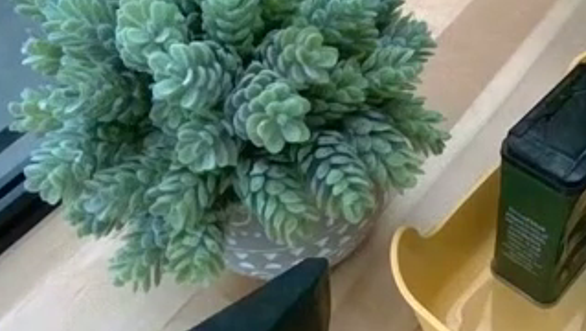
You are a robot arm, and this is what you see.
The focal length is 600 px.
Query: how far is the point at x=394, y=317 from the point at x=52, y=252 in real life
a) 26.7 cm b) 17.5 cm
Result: b)
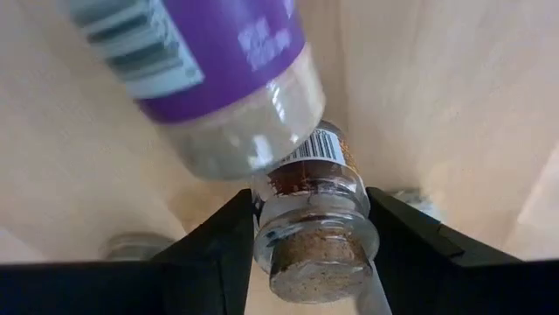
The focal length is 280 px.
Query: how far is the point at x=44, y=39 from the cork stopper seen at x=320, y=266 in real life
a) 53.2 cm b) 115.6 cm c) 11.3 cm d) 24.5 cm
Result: c)
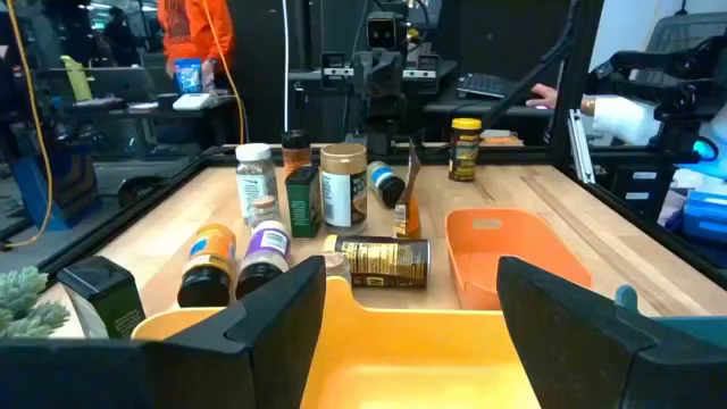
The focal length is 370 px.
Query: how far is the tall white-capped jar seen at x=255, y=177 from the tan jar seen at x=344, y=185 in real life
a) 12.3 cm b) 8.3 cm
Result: a)
